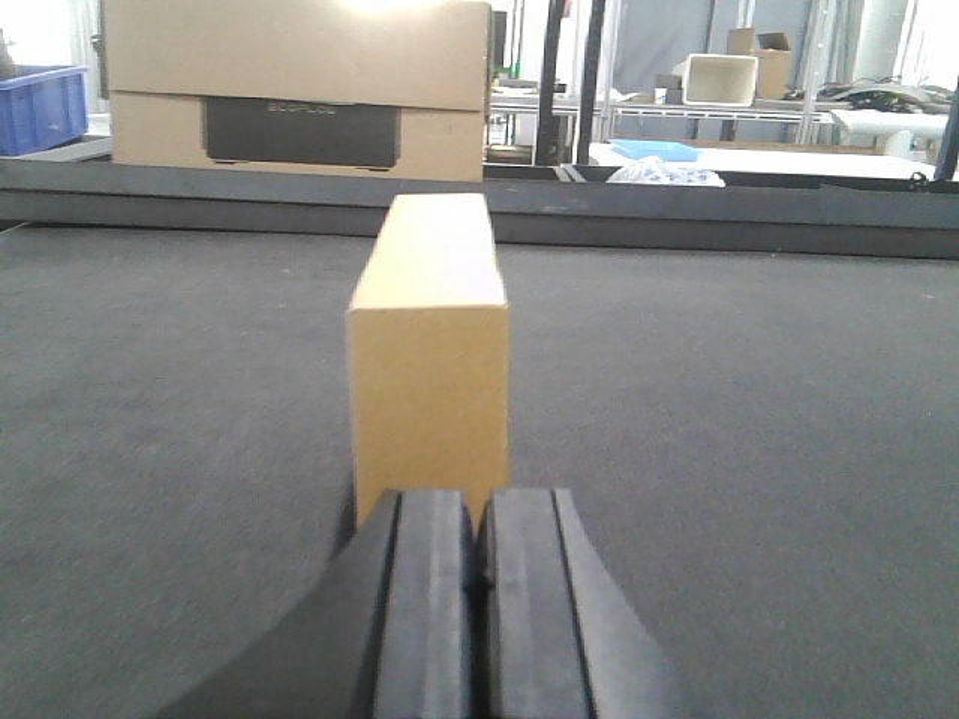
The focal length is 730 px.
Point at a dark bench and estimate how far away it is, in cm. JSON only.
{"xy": [749, 448], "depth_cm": 47.8}
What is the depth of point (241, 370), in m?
0.555
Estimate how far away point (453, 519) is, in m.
0.110
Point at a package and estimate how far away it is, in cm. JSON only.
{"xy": [429, 360], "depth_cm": 25.8}
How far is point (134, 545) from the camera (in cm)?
35.8
